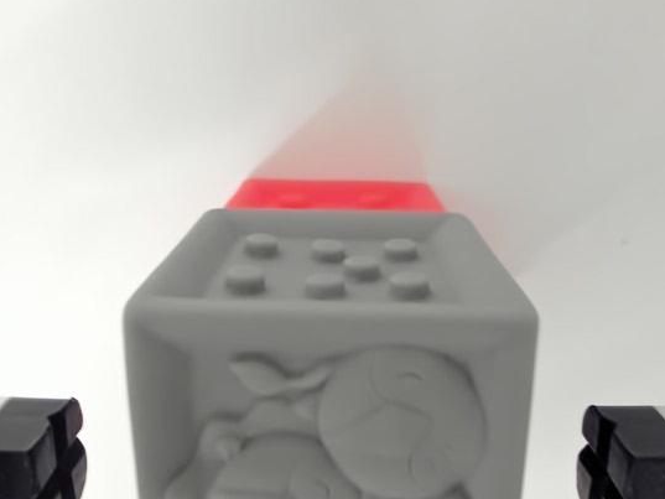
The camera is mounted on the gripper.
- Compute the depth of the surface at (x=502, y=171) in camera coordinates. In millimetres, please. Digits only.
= 168
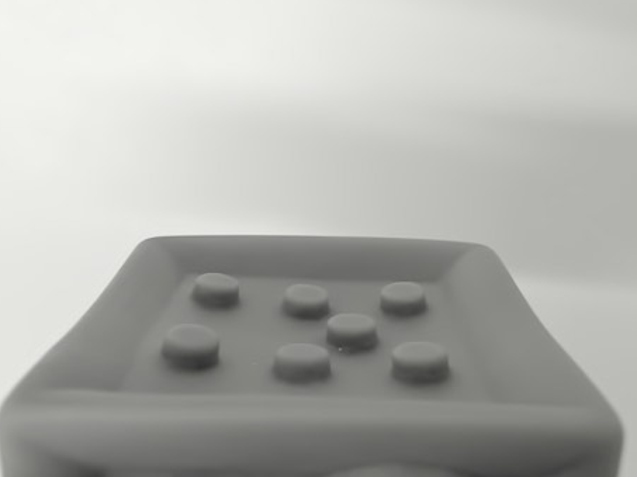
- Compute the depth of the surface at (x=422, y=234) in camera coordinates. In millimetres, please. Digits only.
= 247
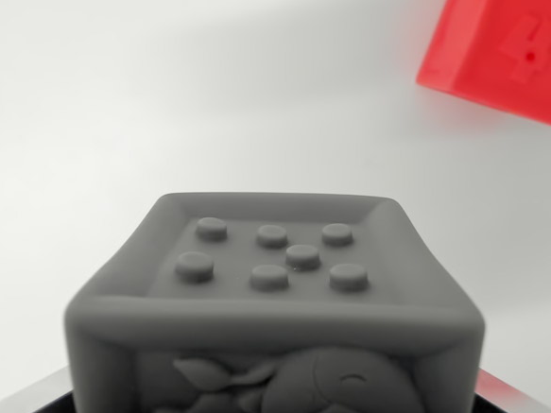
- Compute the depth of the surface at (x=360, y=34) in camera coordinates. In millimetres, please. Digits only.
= 235
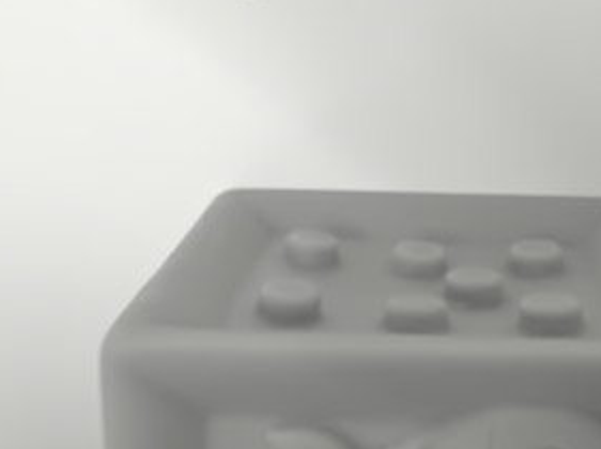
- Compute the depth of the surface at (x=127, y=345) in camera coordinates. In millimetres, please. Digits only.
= 86
